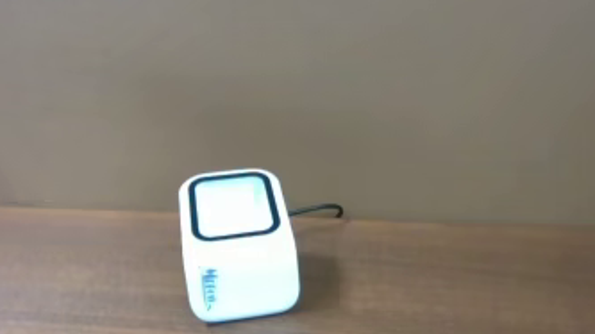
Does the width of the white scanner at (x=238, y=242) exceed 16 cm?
No
